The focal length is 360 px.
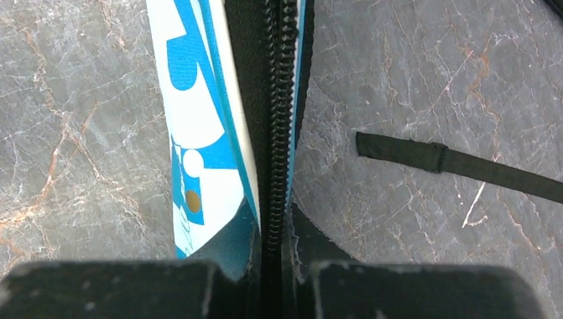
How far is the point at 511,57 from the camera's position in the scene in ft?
0.956

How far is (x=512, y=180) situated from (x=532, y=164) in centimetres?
2.4

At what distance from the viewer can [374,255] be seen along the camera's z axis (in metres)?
0.289

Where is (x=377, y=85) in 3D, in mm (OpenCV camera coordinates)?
(71, -55, 268)

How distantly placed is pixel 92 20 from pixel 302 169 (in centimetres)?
16.7

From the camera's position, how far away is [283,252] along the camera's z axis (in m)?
0.083

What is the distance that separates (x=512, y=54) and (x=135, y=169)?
30.2 centimetres

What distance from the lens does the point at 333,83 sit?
0.853 ft

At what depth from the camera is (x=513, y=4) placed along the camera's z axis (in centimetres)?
28.4

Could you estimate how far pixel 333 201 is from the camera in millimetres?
274

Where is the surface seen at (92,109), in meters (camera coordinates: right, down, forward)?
(-0.119, -0.032, 0.226)

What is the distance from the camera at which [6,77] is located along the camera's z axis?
0.212m

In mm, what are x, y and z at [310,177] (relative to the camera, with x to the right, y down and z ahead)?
(21, 13, 267)

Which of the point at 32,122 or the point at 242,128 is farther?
the point at 32,122

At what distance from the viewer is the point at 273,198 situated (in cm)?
9.3

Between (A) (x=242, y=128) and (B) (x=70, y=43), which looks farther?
(B) (x=70, y=43)

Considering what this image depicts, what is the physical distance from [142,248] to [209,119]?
0.426ft

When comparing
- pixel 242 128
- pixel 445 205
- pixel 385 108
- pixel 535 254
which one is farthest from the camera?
pixel 535 254

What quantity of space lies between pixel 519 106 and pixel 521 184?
0.067 metres

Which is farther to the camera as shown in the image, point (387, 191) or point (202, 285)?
point (387, 191)

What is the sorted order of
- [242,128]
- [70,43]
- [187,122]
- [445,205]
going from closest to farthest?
[242,128], [187,122], [70,43], [445,205]

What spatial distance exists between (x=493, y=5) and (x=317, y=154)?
18.2cm

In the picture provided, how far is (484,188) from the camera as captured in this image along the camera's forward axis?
30.5cm
